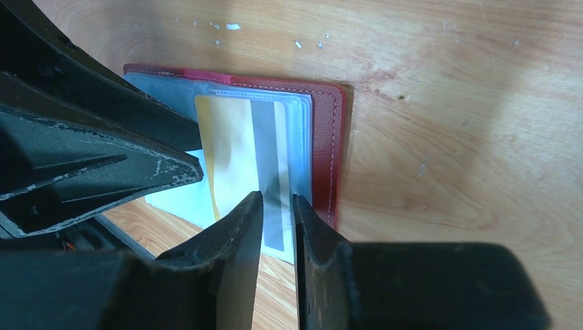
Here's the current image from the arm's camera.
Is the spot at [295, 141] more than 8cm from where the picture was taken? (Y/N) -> Y
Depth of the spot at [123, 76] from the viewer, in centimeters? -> Roughly 19.5cm.
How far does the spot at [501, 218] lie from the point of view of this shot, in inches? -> 4.2in.
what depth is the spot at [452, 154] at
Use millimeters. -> It's 109mm away.
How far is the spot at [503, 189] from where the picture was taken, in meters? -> Maybe 0.104m.
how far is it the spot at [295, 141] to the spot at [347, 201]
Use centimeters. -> Best guess: 3.8cm.
